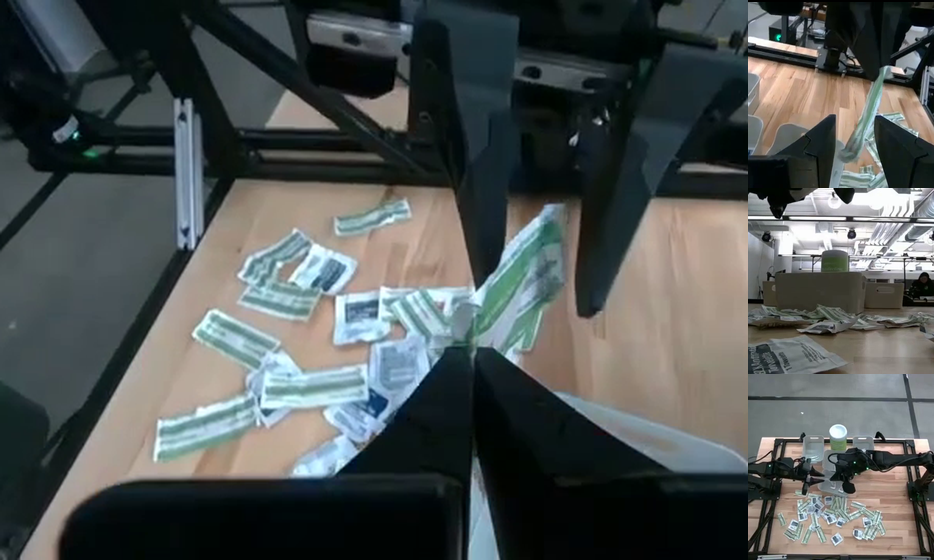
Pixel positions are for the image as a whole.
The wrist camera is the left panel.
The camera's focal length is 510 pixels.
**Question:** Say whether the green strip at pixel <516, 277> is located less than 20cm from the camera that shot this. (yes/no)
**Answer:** yes

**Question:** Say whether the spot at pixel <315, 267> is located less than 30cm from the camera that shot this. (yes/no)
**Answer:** no

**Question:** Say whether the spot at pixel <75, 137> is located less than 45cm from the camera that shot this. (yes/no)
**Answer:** no

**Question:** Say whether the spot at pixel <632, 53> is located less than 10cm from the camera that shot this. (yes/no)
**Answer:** no

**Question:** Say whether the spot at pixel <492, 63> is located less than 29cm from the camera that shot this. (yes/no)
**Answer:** yes

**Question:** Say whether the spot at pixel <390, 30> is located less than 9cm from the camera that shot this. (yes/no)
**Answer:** no

